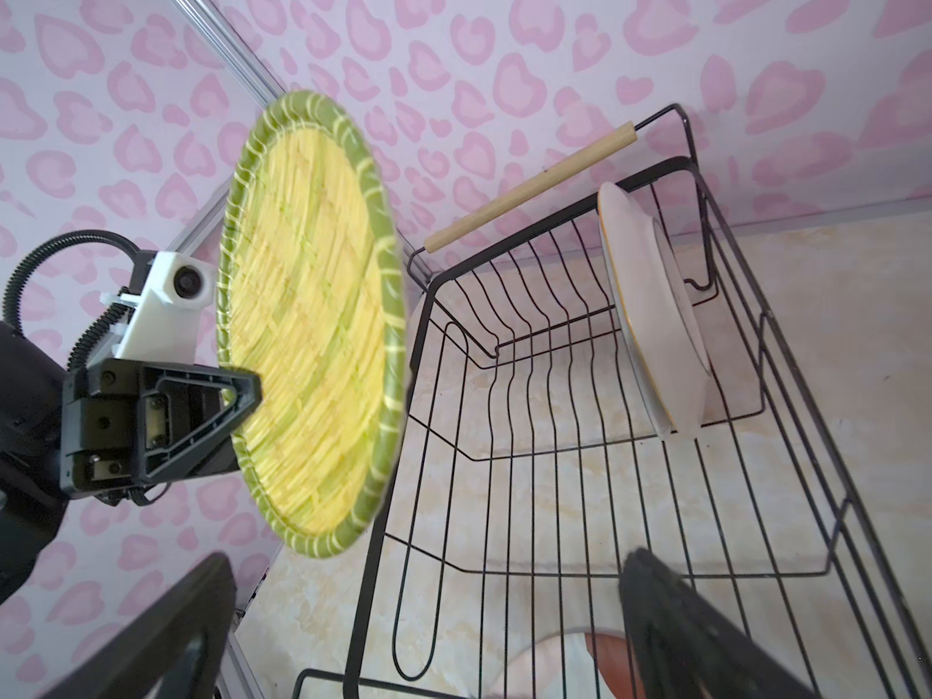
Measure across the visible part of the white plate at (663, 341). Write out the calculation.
Physical span ≈ 20.0 cm
Edge pixels: (614, 184), (692, 439)
Apparent span = √((692 − 614)² + (439 − 184)²) = 267 px
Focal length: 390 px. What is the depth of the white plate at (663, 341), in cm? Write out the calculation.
Depth = focal length × physical span ÷ apparent span = 390 × 20.0 ÷ 267 = 29.2 cm
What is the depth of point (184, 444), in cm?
22.2
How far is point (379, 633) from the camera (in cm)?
46.8
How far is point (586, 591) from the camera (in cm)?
35.9
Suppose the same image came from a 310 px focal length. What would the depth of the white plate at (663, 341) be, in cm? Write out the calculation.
Depth = focal length × physical span ÷ apparent span = 310 × 20.0 ÷ 267 = 23.2 cm
